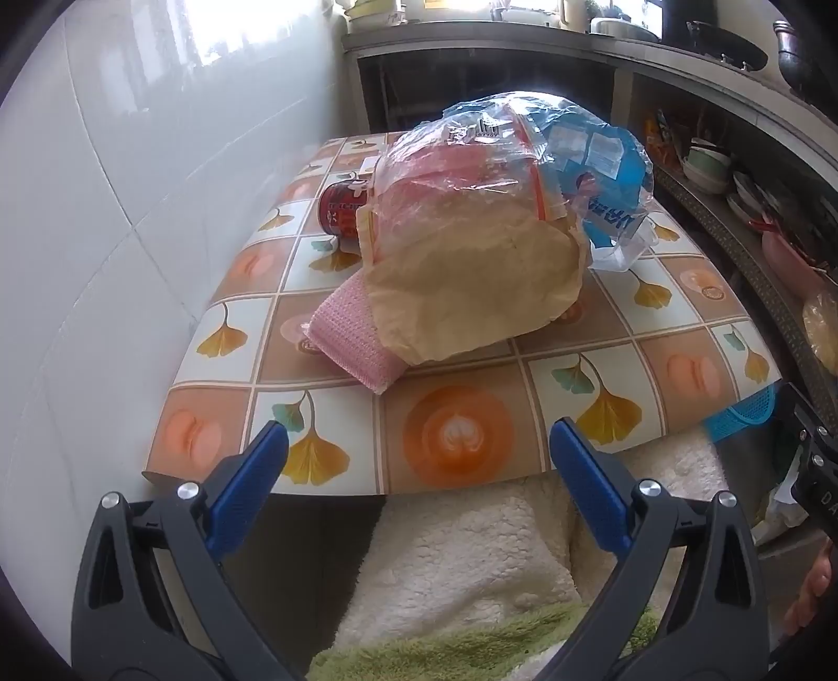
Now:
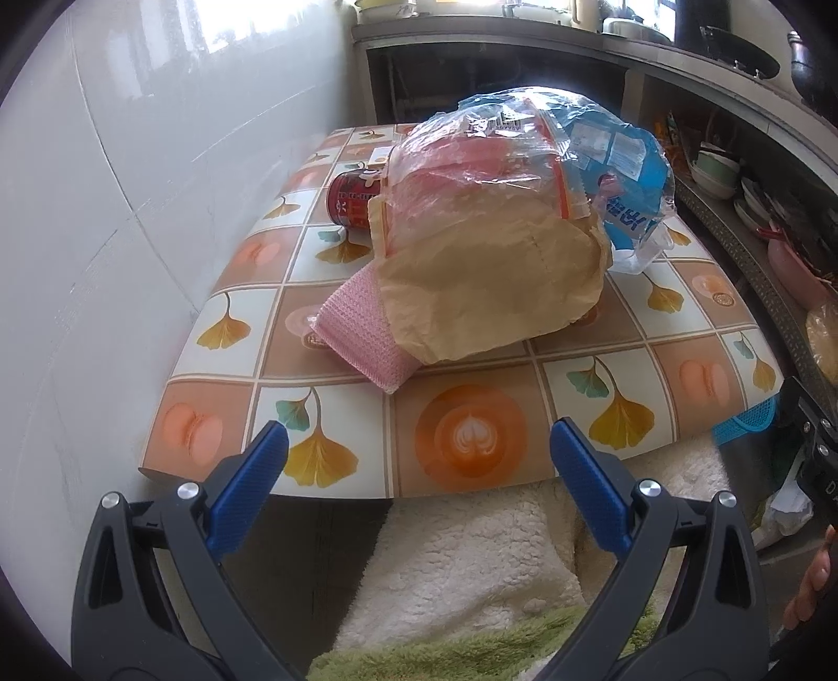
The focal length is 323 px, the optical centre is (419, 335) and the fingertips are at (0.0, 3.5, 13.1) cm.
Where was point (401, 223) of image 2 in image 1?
[386, 231]
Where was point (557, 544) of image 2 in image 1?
[547, 539]
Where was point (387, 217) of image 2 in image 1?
[373, 226]
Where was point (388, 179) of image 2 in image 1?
[374, 189]
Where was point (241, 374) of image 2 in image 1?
[239, 380]
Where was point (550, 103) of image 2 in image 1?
[529, 108]
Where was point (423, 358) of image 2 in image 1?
[409, 360]
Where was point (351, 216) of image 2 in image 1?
[342, 226]
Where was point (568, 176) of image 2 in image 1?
[545, 179]
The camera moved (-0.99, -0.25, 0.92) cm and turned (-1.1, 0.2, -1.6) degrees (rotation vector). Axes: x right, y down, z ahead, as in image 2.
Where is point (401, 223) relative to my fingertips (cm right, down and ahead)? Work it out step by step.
In image 1: (386, 231)
Lens distortion: too large to triangulate
Estimated depth ≈ 21.6 cm
Right of the camera ≈ -1.3 cm
Down from the camera ≈ -7.8 cm
From the fingertips = (right, down, depth) − fingertips = (-1.3, -7.8, 21.6) − (0.0, 3.5, 13.1) = (-1.3, -11.3, 8.5) cm
Would the fingertips close on that exact spot? no
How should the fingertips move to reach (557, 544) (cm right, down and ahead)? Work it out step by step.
In image 1: (547, 539)
Lens distortion: too large to triangulate
Estimated depth ≈ 17.1 cm
Right of the camera ≈ 9.4 cm
Down from the camera ≈ 14.3 cm
From the fingertips = (right, down, depth) − fingertips = (9.4, 14.3, 17.1) − (0.0, 3.5, 13.1) = (9.4, 10.8, 4.0) cm
Would the fingertips close on that exact spot? no
